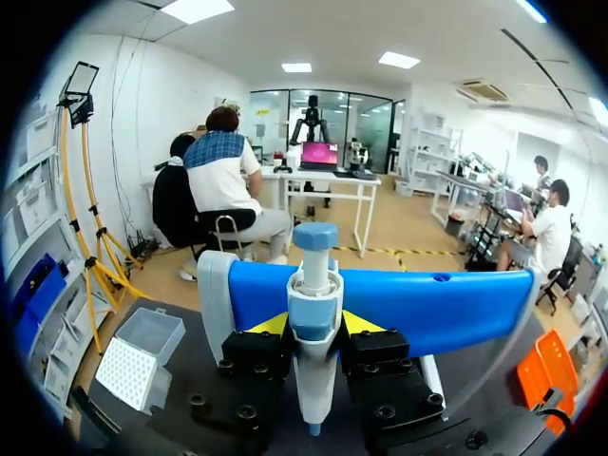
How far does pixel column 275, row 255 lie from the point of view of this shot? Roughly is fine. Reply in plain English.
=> The depth of pixel column 275, row 255 is 1.59 metres.
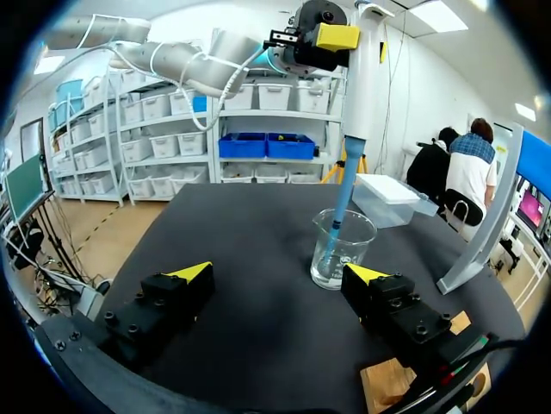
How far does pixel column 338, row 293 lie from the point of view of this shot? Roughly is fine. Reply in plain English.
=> The depth of pixel column 338, row 293 is 0.19 metres.
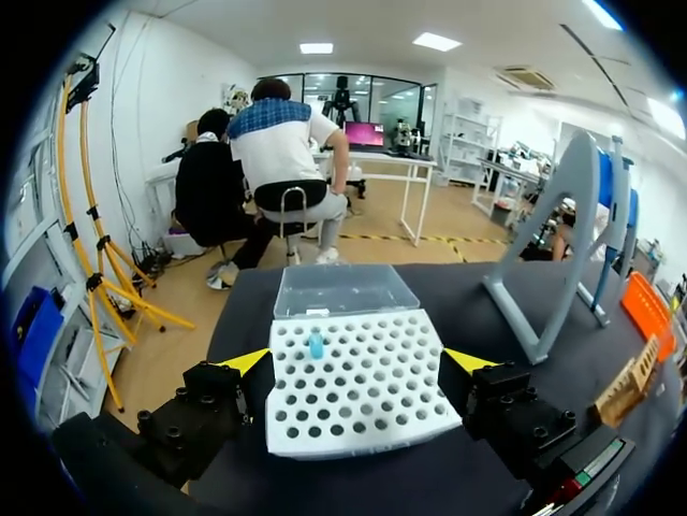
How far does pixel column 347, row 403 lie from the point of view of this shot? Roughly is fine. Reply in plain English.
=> The depth of pixel column 347, row 403 is 0.12 metres.
